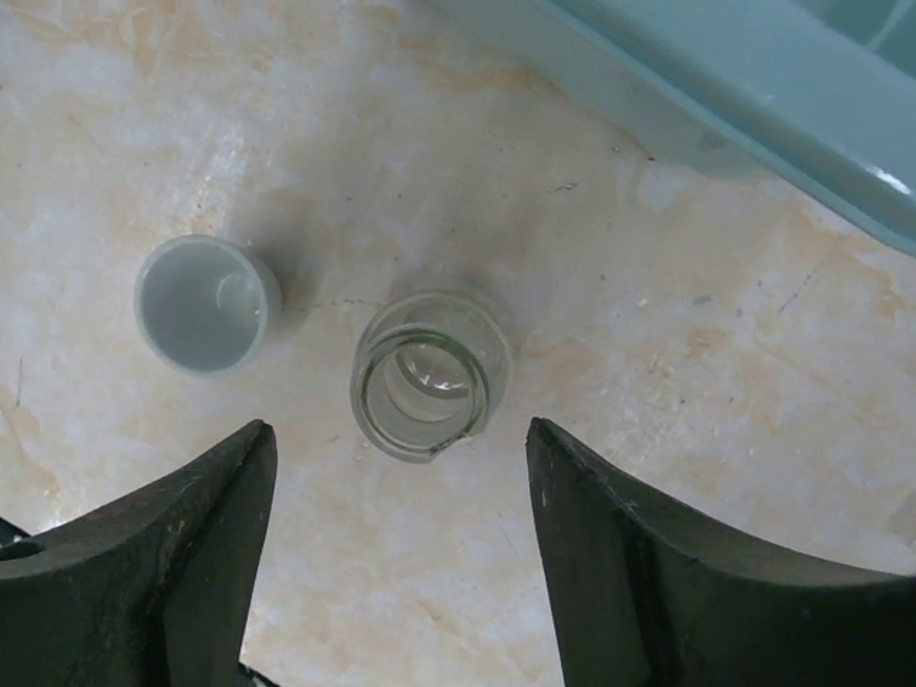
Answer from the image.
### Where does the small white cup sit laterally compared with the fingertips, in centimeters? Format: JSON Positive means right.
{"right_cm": -7.1}

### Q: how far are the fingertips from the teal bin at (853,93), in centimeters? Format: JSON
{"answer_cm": 10.8}

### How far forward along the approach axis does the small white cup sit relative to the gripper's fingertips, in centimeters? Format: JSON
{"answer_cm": 7.4}

